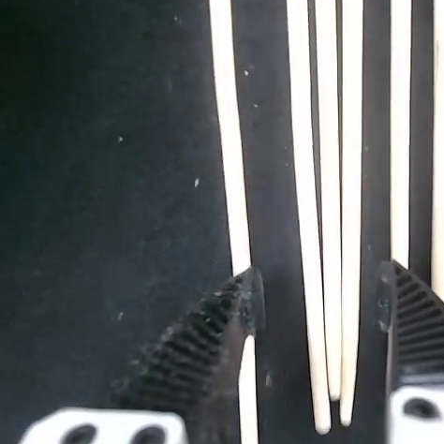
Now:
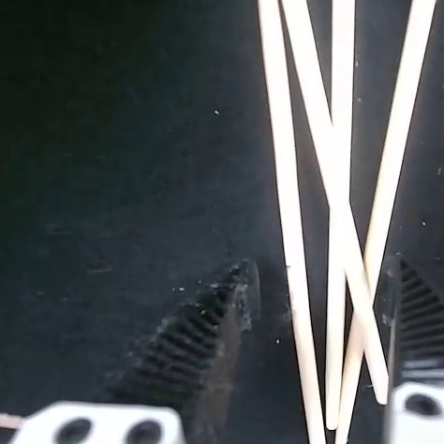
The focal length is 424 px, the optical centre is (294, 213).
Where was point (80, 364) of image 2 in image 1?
[30, 400]
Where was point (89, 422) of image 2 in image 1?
on the gripper
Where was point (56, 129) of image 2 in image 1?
out of view
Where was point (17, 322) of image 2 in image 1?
out of view
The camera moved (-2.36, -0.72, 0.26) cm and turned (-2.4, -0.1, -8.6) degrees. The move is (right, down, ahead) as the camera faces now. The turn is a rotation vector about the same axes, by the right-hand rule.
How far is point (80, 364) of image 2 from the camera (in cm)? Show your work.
In image 1: (30, 400)
Lens distortion: small
With the camera's turn undone = (30, 400) rotated by (2.4, 0.1, 8.6) degrees = (12, 339)
Parallax in x = 12 − 80 = -68 px
Pixels from centre = 12 − 294 = -282 px
Depth = (focal length × move right − pixels from centre × move ahead) ÷ parallax = (424 × (-2.36) − (-282) × 0.26) ÷ (-68) = (-1000.64 − (-73.32)) ÷ (-68) = -927.32 ÷ (-68) = 13.6 cm
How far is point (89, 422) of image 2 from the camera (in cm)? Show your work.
In image 1: it moves with the camera, so can't triangulate
Estimated depth ≈ 7.1 cm
